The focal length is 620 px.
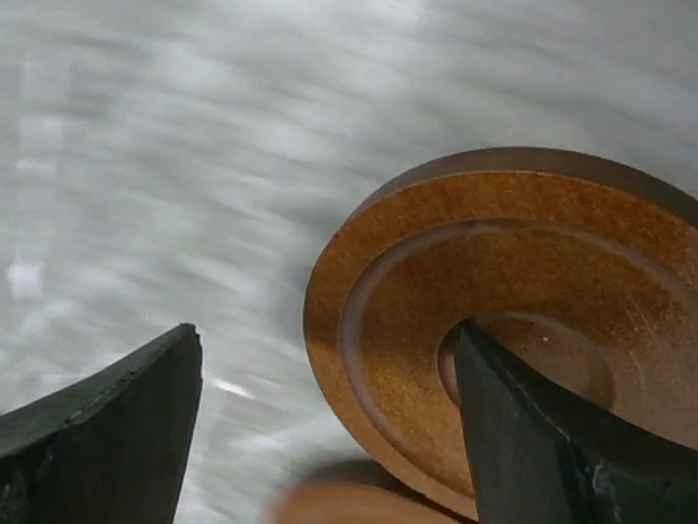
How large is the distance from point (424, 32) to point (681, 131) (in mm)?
50

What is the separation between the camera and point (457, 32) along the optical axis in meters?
0.115

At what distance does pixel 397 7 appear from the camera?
0.117m

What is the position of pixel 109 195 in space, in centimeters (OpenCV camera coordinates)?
(-7.0, -1.9, 18.0)

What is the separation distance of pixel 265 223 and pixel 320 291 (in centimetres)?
2.4

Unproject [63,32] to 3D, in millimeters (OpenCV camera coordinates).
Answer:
(-72, -58, 153)

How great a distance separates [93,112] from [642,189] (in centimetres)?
13.5

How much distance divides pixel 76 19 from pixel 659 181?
137mm

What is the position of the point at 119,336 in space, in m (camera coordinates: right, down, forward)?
(-0.081, 0.026, 0.218)

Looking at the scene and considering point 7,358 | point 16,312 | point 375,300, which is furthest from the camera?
point 7,358

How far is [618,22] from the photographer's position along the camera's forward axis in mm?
104

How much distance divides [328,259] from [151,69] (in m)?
0.063

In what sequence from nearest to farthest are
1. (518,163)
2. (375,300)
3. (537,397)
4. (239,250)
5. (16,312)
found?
(537,397) < (518,163) < (375,300) < (239,250) < (16,312)

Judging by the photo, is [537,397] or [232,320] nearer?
[537,397]

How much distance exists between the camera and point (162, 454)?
0.387 feet

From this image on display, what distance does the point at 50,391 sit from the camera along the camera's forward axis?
0.865 ft

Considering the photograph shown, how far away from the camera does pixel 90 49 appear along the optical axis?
153 millimetres

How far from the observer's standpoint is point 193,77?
0.145 m

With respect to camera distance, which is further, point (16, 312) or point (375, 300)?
point (16, 312)

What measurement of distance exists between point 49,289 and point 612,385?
0.614ft

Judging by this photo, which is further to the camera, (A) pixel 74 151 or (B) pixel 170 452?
(A) pixel 74 151

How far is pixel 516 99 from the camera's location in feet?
0.385

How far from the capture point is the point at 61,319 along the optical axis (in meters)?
0.228
